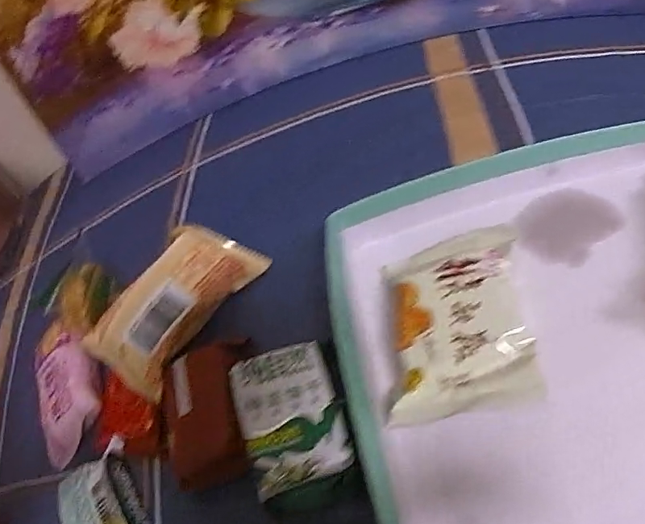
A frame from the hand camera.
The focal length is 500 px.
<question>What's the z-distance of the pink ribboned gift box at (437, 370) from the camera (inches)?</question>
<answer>not in this picture</answer>
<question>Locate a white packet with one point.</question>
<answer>(459, 323)</answer>
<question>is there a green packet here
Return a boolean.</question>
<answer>true</answer>
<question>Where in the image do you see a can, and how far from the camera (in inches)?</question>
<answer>can not found</answer>
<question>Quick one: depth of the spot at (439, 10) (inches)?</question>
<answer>14.3 inches</answer>
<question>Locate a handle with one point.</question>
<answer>not in the image</answer>
